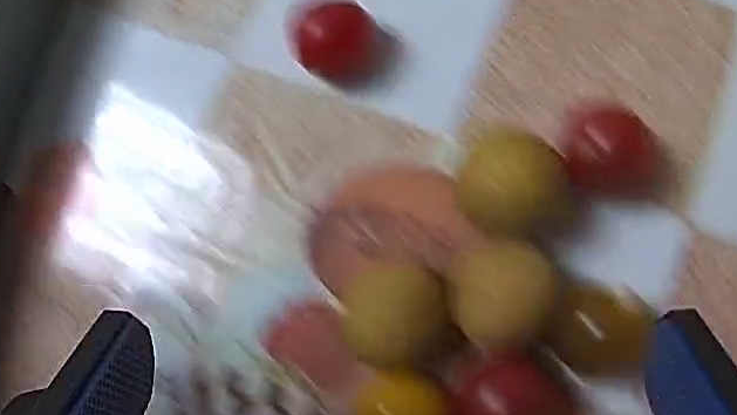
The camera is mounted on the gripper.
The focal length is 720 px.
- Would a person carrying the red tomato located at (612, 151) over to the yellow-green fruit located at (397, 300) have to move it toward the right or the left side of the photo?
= left
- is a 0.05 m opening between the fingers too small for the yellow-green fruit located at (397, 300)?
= Nope.
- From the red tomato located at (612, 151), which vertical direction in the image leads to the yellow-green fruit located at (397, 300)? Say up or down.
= down
